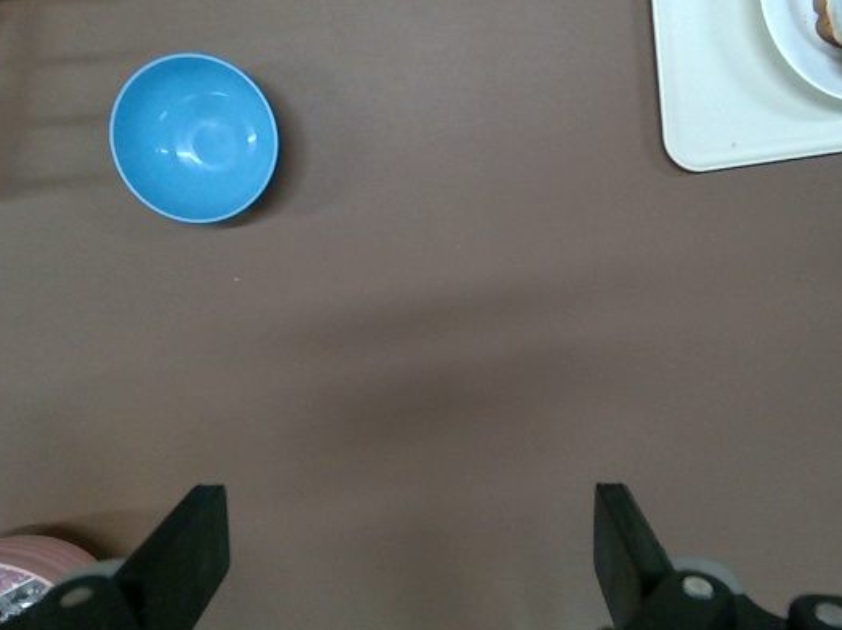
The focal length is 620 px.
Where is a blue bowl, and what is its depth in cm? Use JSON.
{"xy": [193, 127], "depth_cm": 53.4}
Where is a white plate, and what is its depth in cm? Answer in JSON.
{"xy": [823, 66], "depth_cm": 55.3}
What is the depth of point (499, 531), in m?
0.61
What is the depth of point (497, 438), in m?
0.60
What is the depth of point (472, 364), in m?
0.59
